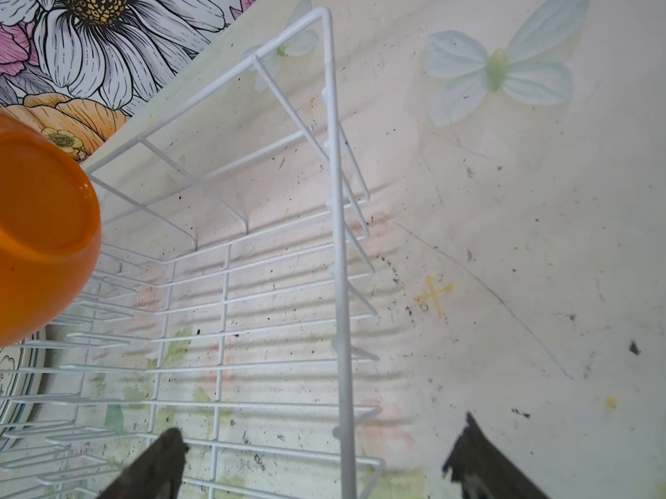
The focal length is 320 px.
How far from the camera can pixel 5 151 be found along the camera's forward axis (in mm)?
131

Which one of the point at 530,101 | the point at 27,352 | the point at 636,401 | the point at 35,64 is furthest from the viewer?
the point at 35,64

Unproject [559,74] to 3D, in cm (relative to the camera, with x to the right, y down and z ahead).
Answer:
(14.2, -10.3, 21.4)

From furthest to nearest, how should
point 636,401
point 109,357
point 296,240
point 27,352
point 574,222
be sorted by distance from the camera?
1. point 27,352
2. point 109,357
3. point 296,240
4. point 574,222
5. point 636,401

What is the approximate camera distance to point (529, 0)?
23.9 centimetres

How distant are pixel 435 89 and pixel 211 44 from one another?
1.191ft

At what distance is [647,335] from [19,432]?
2.147 feet

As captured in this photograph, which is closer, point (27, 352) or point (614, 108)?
point (614, 108)

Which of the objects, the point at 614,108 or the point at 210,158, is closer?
the point at 614,108

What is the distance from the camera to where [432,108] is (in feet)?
0.83

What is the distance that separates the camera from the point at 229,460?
250 millimetres

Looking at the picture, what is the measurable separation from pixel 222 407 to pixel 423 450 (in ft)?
0.55

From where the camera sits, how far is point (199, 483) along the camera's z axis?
0.840 feet

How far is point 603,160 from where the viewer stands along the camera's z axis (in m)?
0.19

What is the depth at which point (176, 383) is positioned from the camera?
0.30 metres

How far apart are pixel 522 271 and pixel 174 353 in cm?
31.1

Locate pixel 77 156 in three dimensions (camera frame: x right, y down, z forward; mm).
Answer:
(-496, -167, 604)

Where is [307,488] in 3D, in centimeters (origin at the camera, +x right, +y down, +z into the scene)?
(-1.8, 15.4, 21.4)

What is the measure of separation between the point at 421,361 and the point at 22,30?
2.025 ft

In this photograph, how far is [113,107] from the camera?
1.752 feet

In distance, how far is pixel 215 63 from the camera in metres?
0.44

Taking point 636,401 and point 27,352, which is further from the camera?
point 27,352

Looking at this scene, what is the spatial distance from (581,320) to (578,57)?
154 millimetres
